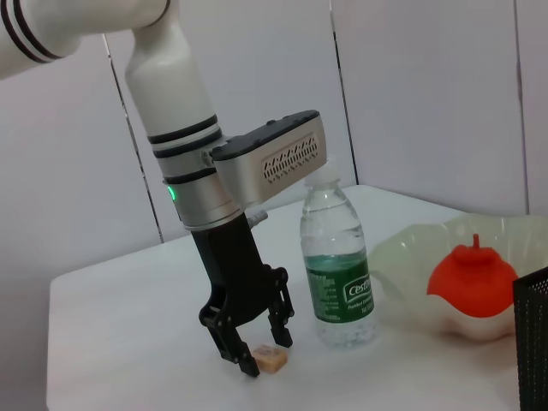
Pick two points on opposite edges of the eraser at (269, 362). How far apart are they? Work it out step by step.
Real size ≈ 2.6 cm
Edges: (268, 372), (271, 346)
Size in pixels = √((271 - 268)² + (372 - 346)²) = 26 px
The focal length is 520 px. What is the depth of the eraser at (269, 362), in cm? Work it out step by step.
Distance from the camera = focal length · real size / size in pixels = 520 · 2.6 / 26 = 52.0 cm
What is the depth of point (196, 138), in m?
0.388
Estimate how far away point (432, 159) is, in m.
0.834
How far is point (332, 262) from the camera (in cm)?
46.8
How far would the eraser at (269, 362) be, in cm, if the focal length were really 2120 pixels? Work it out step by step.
Distance from the camera = focal length · real size / size in pixels = 2120 · 2.6 / 26 = 212.0 cm
